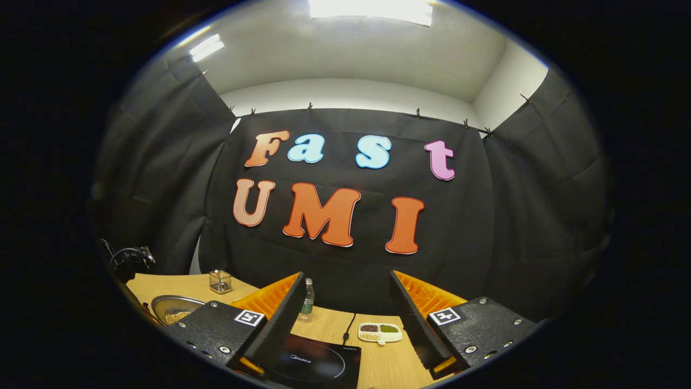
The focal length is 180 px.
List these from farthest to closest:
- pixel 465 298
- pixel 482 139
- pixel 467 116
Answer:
pixel 467 116 → pixel 482 139 → pixel 465 298

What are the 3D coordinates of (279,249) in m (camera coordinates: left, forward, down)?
(0.342, 0.803, 0.297)

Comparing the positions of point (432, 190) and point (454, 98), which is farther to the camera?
point (454, 98)

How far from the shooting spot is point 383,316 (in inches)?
23.33

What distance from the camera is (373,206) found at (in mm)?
790

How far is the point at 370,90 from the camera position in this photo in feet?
5.864

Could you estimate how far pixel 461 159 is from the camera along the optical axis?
0.819 metres

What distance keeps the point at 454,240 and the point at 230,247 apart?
124.8 cm

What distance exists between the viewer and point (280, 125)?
985 millimetres

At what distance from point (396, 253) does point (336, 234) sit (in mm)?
296

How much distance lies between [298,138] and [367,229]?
0.701m

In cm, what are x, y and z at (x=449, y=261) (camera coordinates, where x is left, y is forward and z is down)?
(-50.3, 68.4, 35.0)

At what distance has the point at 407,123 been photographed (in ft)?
3.012

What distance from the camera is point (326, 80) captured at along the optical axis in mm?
1854

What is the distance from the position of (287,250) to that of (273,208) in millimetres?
257

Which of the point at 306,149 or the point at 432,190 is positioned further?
the point at 306,149

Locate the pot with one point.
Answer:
[174,307]

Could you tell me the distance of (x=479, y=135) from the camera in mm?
859
